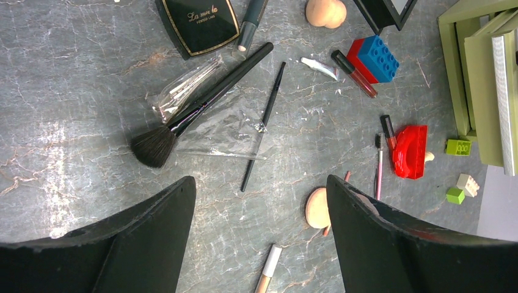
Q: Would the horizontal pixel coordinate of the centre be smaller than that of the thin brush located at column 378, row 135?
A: Yes.
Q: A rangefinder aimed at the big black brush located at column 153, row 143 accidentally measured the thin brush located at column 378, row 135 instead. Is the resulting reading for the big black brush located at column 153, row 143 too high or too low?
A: Too high.
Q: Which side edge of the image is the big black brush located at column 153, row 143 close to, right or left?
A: Left.
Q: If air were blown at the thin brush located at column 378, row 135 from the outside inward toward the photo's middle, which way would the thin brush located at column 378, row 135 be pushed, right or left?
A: Left.
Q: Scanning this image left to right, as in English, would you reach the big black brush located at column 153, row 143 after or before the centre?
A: Before.
